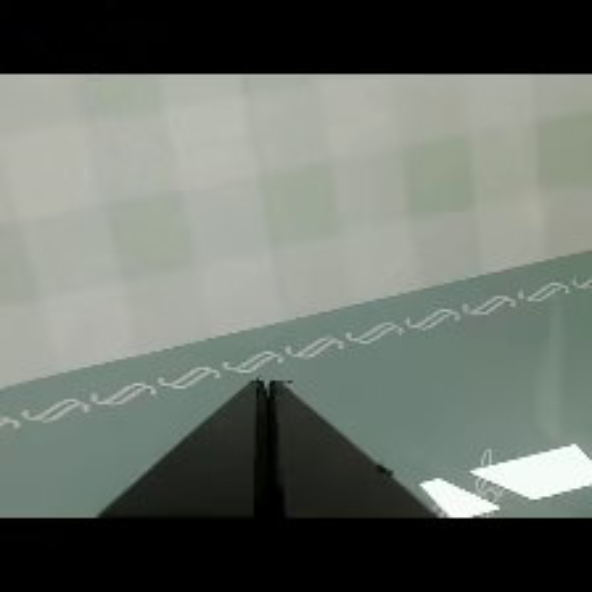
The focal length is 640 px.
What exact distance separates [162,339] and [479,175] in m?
0.194

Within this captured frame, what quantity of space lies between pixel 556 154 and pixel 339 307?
0.496 feet

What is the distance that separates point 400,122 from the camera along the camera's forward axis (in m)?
0.335

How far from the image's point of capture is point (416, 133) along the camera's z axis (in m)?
0.339

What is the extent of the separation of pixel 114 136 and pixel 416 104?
0.513 ft

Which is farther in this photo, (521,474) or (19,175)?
(521,474)

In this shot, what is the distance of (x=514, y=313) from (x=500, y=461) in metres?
0.092

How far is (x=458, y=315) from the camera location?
364 millimetres

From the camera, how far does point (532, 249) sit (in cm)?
36.6

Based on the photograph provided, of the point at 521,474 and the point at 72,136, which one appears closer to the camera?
the point at 72,136

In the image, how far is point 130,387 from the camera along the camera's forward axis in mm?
331

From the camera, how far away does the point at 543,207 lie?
36.2 centimetres

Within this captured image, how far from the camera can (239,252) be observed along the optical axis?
1.083ft

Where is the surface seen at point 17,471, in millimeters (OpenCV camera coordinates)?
(-133, 85, 325)

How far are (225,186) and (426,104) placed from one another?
0.116 meters

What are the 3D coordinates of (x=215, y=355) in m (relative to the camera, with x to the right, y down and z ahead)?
(-0.032, 0.026, 0.337)

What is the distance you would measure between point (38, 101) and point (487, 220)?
0.242 m

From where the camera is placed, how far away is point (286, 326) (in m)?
0.343

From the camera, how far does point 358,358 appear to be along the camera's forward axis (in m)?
0.355

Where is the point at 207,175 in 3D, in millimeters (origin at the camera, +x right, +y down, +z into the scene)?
(-34, -66, 319)
